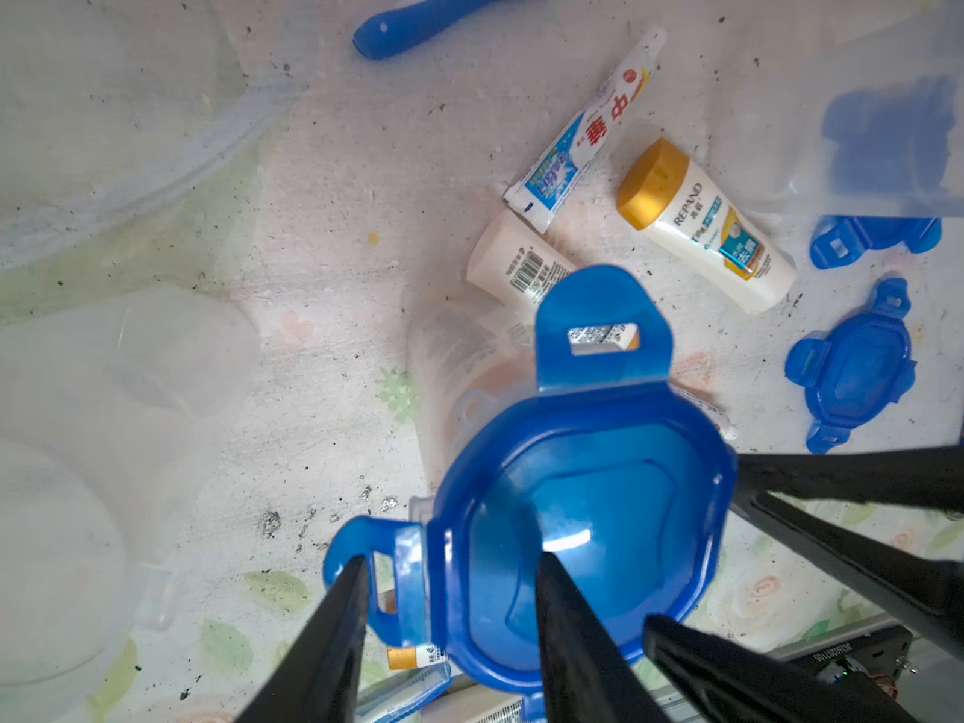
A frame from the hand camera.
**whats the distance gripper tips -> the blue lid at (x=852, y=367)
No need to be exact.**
355 millimetres.

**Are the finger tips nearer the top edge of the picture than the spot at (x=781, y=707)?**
Yes.

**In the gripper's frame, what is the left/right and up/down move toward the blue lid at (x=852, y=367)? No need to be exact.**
Right by 290 millimetres, down by 57 millimetres.

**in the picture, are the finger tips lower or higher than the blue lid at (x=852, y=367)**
Lower.

